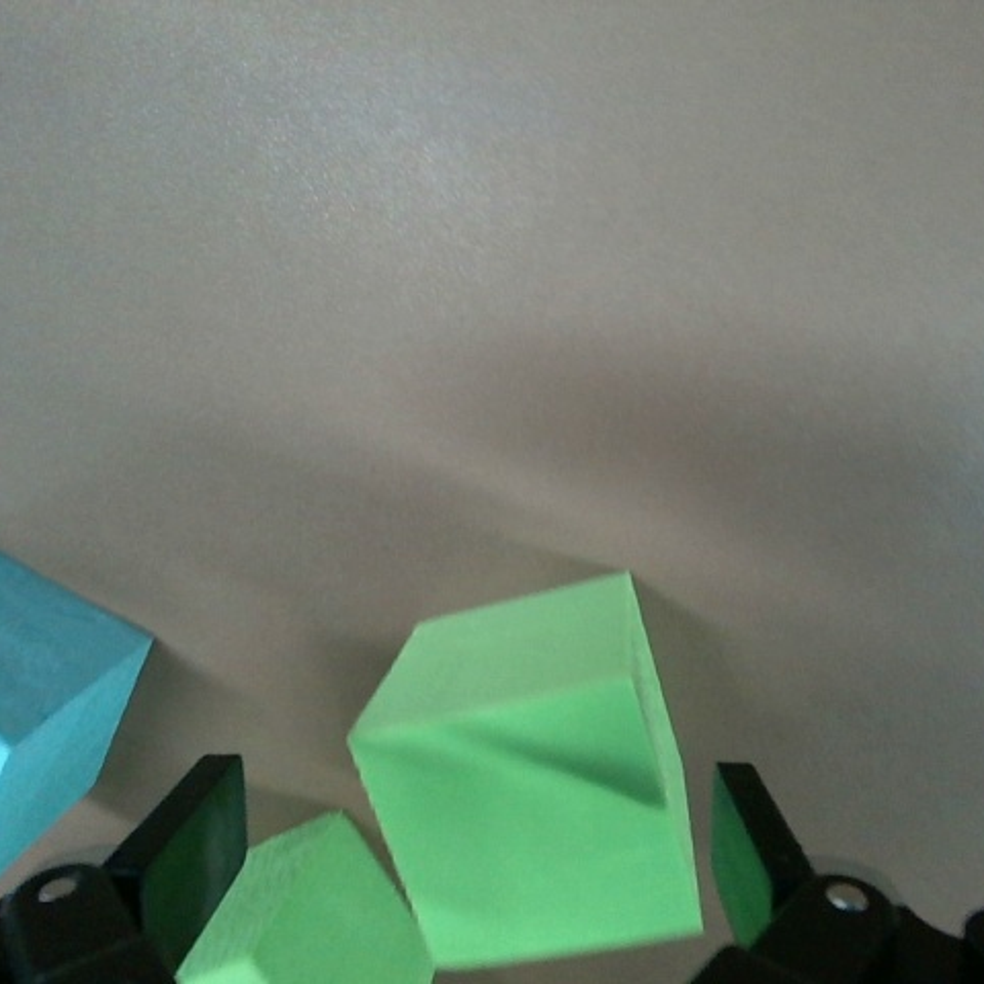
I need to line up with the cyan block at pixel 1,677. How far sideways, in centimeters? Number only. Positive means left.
11.7
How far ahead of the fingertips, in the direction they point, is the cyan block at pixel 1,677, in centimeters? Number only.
2.7
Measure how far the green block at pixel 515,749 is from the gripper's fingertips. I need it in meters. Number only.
0.015
